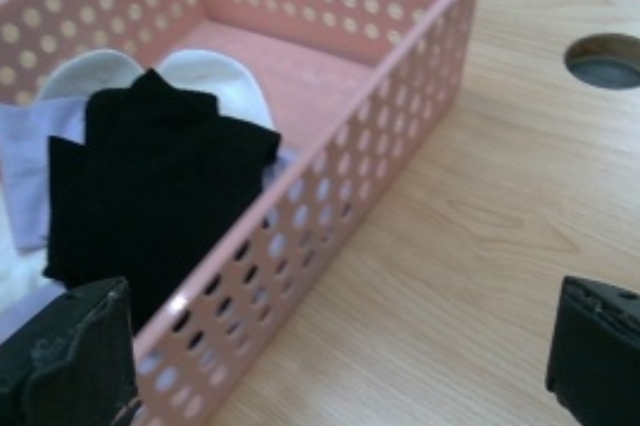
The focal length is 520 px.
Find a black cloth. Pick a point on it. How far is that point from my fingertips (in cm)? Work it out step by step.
Where the fingertips would meet: at (337, 303), depth ≈ 11.2 cm
Black cloth: at (155, 186), depth ≈ 24.4 cm
Forward = object depth - fingertip depth = 24.4 - 11.2 = 13.2 cm
Right of the fingertips ≈ -7.5 cm
Down from the fingertips ≈ -4.7 cm
Total distance = √(forward² + right² + down²) = √(13.2² + (-7.5)² + (-4.7)²) = 15.9 cm
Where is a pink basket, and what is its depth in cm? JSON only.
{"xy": [350, 53], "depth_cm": 31.6}
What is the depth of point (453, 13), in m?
0.219
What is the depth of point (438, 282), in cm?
23.2
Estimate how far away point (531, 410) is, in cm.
19.7
